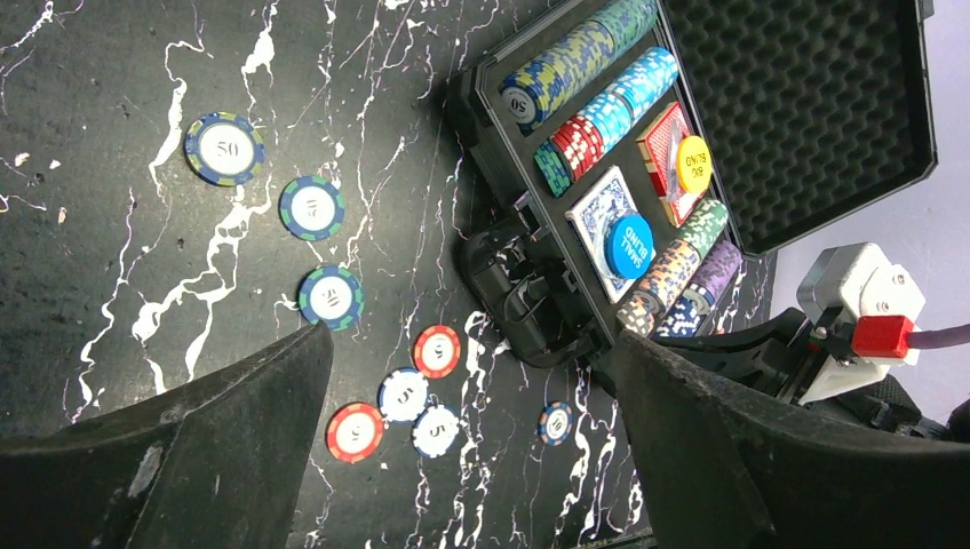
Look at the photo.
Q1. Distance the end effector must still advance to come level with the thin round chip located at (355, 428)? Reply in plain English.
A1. The along-axis distance from the fingertips to the thin round chip located at (355, 428) works out to 5.3 centimeters.

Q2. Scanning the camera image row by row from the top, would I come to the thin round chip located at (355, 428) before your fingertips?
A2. No.

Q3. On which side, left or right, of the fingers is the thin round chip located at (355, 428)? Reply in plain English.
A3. In this image, the thin round chip located at (355, 428) sits on the gripper's left.

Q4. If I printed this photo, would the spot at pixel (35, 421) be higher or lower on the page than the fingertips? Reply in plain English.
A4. In the photo, the spot at pixel (35, 421) appears lower than the fingertips.

